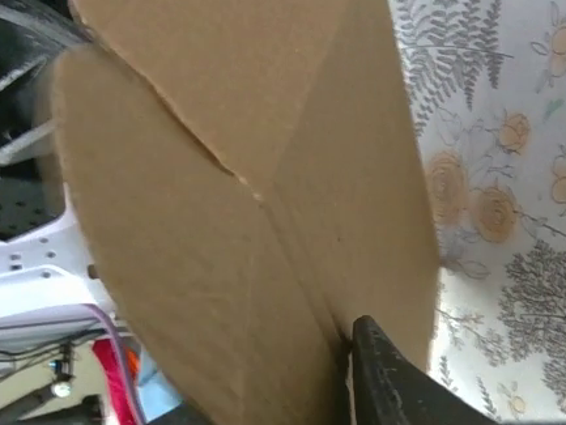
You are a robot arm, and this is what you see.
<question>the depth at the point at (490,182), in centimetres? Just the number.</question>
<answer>26.8</answer>
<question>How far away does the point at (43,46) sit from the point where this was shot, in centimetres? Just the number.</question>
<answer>20.9</answer>
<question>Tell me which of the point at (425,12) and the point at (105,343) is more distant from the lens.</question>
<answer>point at (105,343)</answer>
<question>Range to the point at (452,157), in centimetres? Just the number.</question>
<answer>29.3</answer>
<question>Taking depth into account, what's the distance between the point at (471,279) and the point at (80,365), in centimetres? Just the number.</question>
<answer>134.8</answer>
